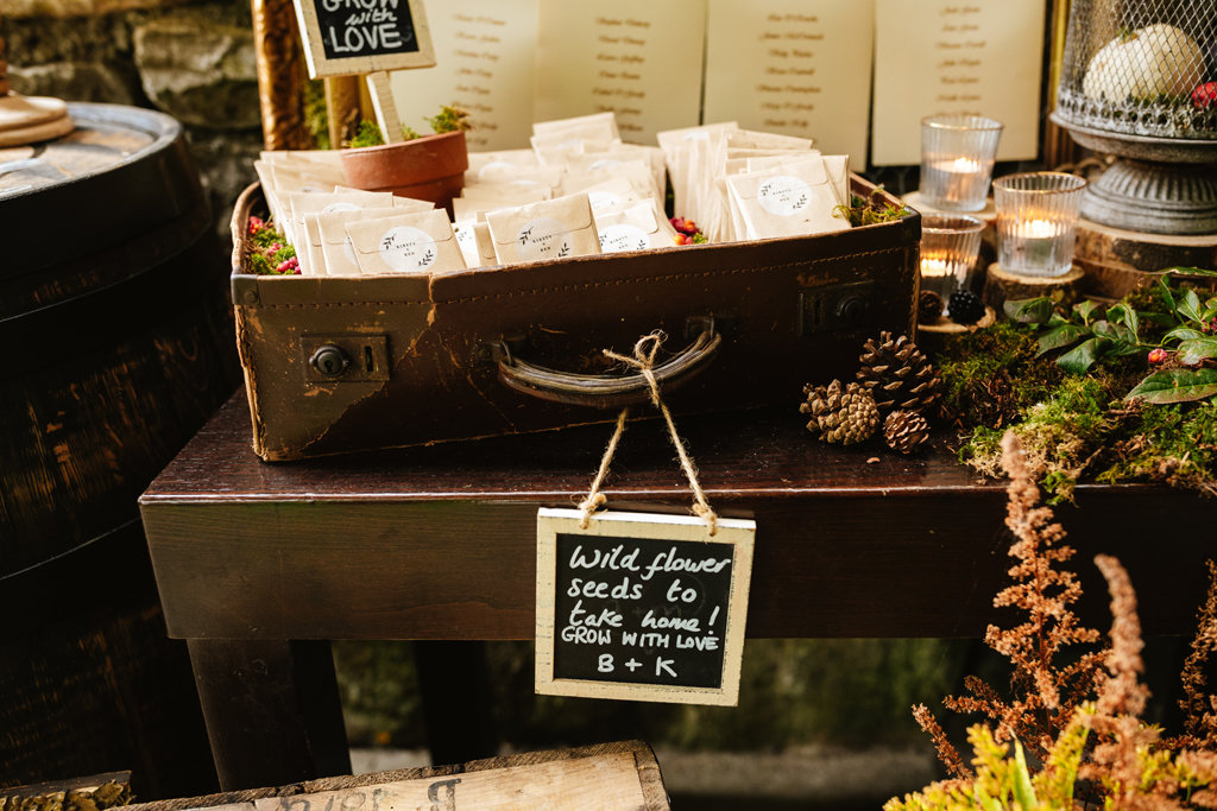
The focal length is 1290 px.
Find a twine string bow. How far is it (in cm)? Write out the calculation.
Position in the image: (657, 400)
Edge pixels: (641, 340), (711, 534)
Size in the image = √((711 − 641)² + (534 − 340)²) = 206 px
Physical size ≈ 14.7 cm
Distance from the camera = focal length × physical size ÷ size in the image = 1290 × 14.7 ÷ 206 = 92.1 cm
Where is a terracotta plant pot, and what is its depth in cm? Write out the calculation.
Position in the image: (411, 168)
Edge pixels: (342, 168), (467, 166)
Size in the image = √((467 − 342)² + (168 − 166)²) = 125 px
Physical size ≈ 10.3 cm
Distance from the camera = focal length × physical size ÷ size in the image = 1290 × 10.3 ÷ 125 = 106.3 cm
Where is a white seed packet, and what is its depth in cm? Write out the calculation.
Position in the image: (787, 201)
Edge pixels: (732, 201), (840, 200)
Size in the image = √((840 − 732)² + (201 − 200)²) = 108 px
Physical size ≈ 8.4 cm
Distance from the camera = focal length × physical size ÷ size in the image = 1290 × 8.4 ÷ 108 = 100.3 cm
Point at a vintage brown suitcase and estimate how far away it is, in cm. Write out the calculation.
Position in the image: (559, 337)
Edge pixels: (247, 371), (914, 298)
Size in the image = √((914 − 247)² + (371 − 298)²) = 671 px
Physical size ≈ 49.7 cm
Distance from the camera = focal length × physical size ÷ size in the image = 1290 × 49.7 ÷ 671 = 95.5 cm
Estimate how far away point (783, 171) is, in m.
1.03
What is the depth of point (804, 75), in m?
1.29
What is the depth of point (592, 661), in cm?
95.5
